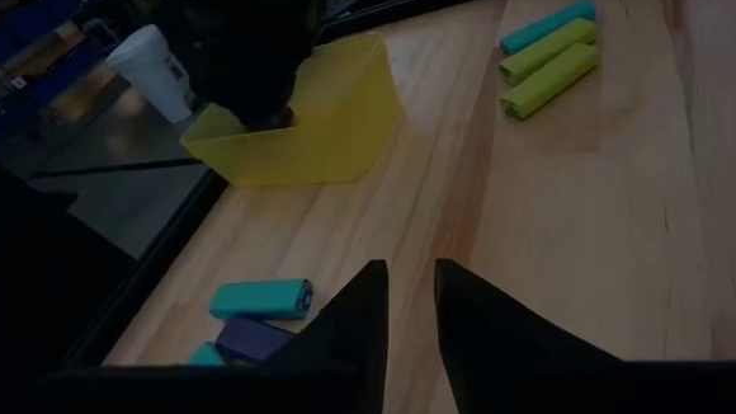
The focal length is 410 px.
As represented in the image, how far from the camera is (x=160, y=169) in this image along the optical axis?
272.8cm

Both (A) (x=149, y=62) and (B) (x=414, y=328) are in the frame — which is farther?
(A) (x=149, y=62)

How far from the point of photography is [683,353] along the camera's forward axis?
0.544 ft

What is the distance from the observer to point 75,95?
3.970m

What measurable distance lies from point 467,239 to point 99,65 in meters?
4.709

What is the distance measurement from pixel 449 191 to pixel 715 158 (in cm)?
14.8

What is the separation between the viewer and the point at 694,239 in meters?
0.193

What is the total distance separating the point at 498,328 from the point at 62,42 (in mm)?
4900

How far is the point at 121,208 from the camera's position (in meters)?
2.582

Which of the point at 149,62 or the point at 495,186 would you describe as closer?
the point at 495,186

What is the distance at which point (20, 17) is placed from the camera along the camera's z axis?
3.566 m

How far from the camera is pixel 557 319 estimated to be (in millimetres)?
197

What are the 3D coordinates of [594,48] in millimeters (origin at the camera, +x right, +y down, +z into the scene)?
(167, -117, 298)

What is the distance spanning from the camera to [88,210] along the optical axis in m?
2.818

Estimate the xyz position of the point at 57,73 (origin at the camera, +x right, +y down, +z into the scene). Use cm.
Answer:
(-290.5, -125.3, 385.2)

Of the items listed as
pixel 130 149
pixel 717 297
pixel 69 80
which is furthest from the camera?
pixel 69 80

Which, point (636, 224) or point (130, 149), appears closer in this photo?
point (636, 224)

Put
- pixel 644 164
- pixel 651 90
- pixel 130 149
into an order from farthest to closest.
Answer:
pixel 130 149, pixel 651 90, pixel 644 164

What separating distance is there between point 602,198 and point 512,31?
0.751ft

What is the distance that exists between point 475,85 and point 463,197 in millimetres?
130

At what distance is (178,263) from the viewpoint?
374 mm

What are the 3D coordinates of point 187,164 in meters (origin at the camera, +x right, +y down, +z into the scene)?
(-1.141, -0.268, 2.605)

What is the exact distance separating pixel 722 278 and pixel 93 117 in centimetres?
500.4
